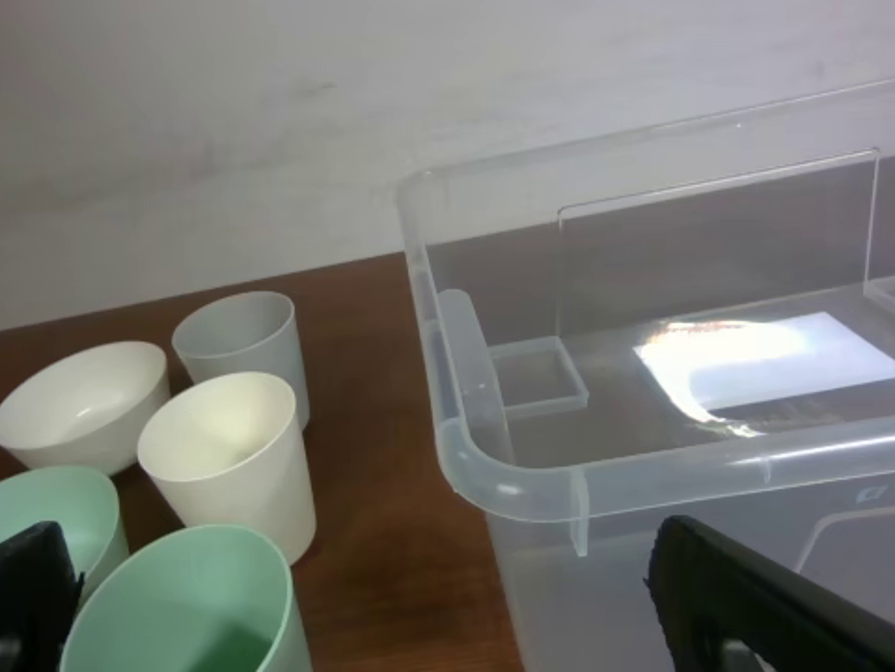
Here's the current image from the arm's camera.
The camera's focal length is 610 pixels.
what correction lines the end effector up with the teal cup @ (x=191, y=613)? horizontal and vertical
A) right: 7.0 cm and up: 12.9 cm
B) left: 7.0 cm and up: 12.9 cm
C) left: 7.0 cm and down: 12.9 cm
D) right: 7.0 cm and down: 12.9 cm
C
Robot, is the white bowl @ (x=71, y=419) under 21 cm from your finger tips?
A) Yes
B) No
B
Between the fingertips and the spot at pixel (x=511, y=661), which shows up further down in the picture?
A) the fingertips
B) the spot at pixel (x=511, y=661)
B
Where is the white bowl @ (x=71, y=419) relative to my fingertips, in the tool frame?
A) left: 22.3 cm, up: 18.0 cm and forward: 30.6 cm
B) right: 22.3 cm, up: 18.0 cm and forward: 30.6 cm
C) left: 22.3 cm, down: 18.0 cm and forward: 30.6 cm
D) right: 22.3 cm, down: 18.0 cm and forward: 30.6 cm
C
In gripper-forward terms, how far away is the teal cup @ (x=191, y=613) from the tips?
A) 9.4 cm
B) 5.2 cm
A
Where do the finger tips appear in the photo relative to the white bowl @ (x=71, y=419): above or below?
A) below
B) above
A
